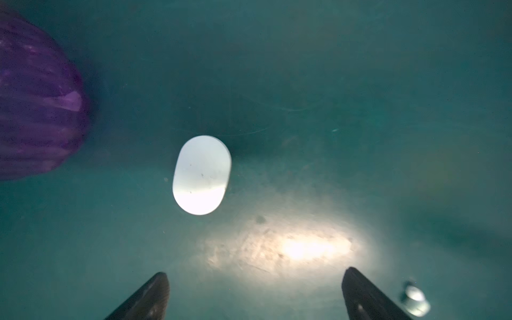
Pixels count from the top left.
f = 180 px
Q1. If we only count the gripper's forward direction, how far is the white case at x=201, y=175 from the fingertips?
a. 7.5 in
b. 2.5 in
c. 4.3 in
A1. b. 2.5 in

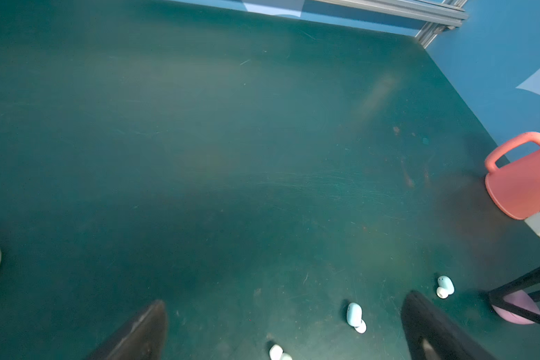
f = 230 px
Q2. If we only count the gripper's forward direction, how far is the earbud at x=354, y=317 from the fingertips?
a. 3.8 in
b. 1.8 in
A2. a. 3.8 in

